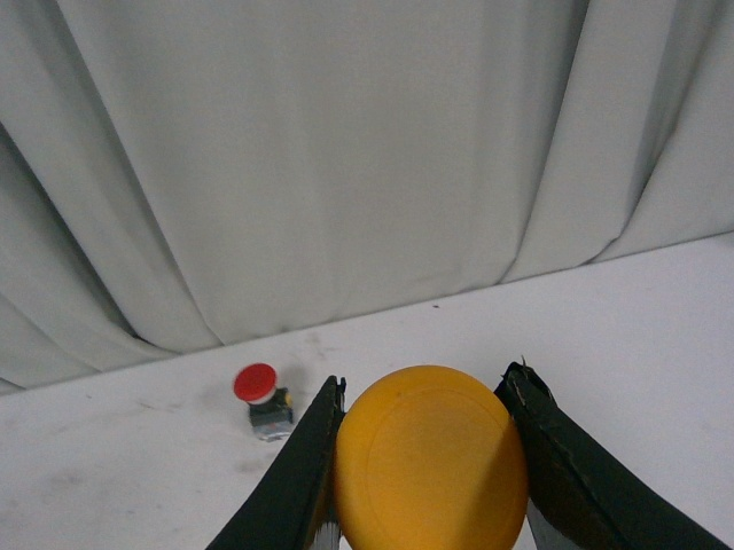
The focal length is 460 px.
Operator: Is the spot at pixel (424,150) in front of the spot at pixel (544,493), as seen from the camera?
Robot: no
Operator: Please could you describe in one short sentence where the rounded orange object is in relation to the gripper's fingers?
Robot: The rounded orange object is between the gripper's two black fingers.
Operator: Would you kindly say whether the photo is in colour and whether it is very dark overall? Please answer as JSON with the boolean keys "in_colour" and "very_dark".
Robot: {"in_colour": true, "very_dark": false}
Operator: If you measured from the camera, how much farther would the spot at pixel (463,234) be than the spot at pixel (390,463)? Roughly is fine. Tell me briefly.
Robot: Looks like 0.37 metres.
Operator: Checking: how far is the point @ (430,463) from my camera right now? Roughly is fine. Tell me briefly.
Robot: Its depth is about 0.08 metres.
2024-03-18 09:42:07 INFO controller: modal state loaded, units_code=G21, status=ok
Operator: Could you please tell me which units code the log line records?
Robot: The code is G21.
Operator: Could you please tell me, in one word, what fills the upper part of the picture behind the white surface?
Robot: Curtain
